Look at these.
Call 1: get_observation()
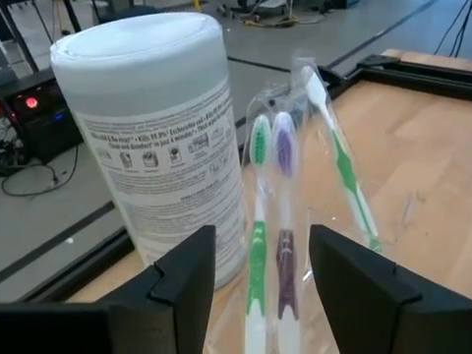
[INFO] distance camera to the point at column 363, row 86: 57 cm
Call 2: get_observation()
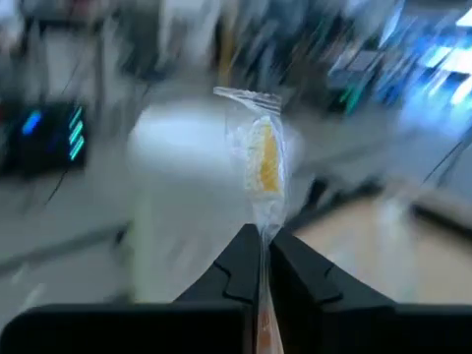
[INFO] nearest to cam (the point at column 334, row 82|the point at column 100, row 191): the point at column 100, row 191
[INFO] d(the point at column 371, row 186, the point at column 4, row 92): 219 cm
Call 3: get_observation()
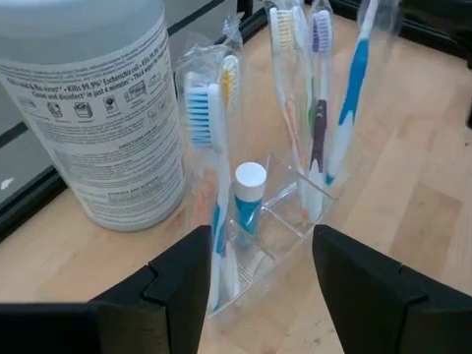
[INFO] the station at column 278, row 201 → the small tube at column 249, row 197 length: 10 cm
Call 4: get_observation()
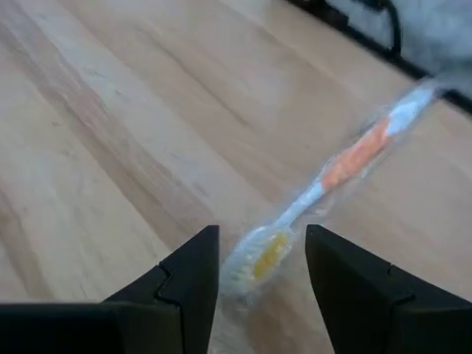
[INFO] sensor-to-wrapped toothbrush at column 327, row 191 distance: 15 cm
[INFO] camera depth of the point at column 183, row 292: 6 cm
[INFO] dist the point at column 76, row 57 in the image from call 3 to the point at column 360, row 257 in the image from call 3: 15 cm
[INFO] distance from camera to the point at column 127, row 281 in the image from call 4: 11 cm
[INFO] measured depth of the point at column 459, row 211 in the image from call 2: 61 cm
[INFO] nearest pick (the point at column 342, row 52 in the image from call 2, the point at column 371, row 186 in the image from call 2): the point at column 371, row 186 in the image from call 2
